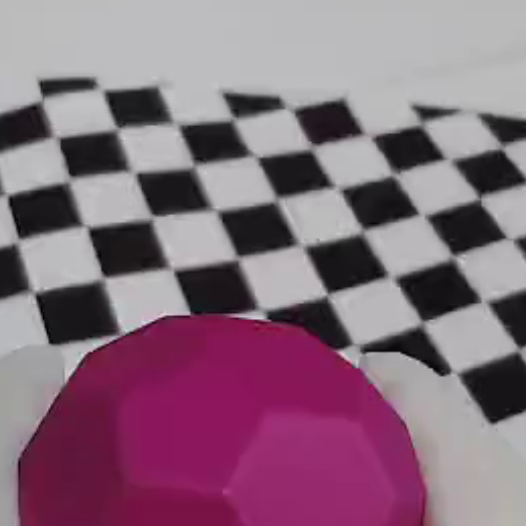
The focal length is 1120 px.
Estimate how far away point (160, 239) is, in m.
0.322
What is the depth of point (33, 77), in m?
0.376
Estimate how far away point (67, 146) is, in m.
0.347
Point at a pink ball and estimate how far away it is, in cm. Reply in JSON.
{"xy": [225, 490], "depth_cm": 8.2}
